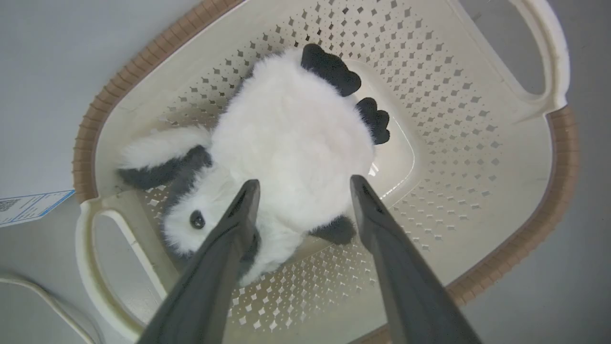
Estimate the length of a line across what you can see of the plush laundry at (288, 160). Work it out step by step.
Physical size ≈ 21.7 cm
Edge pixels: (165, 240), (376, 105)
Apparent size = √((376 - 165)² + (240 - 105)²) = 250 px
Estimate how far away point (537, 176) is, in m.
0.155
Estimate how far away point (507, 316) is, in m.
0.297
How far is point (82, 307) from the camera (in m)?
0.357
